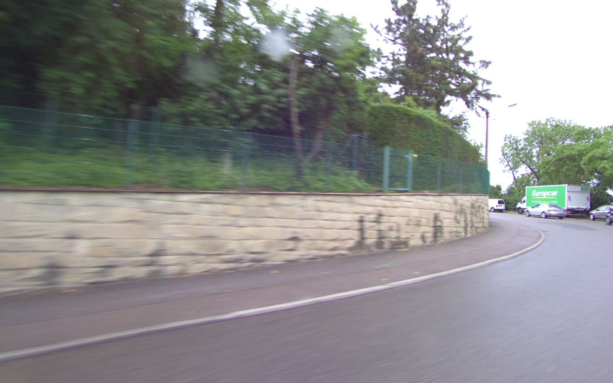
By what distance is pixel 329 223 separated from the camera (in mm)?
8775

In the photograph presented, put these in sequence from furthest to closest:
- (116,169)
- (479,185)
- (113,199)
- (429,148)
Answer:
(479,185)
(429,148)
(116,169)
(113,199)

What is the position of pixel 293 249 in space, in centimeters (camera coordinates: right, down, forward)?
(-31, 131, 806)

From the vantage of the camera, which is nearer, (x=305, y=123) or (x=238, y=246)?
(x=238, y=246)

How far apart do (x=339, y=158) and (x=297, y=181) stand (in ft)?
13.4

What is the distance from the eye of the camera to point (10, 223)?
5385 mm

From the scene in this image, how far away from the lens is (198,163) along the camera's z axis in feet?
26.3

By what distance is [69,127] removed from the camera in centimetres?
768

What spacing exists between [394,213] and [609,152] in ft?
108

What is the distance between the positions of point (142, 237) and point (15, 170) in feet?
7.65

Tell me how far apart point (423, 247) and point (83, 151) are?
8.98 metres

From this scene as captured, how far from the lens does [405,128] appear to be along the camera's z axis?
11747 mm

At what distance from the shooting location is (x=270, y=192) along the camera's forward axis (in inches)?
308

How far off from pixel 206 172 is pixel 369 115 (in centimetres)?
655

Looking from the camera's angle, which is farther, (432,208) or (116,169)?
(432,208)

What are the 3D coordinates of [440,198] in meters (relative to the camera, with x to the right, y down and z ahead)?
(4.89, 0.25, 12.48)

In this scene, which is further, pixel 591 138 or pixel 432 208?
pixel 591 138

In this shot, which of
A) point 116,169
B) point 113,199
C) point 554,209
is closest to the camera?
point 113,199

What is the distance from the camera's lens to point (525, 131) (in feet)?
178

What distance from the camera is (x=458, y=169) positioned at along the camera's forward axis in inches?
541

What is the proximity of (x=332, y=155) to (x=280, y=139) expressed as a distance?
208 cm

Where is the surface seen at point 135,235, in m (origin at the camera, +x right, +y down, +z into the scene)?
(-3.18, 0.79, 6.29)

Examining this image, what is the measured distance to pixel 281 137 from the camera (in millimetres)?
11015
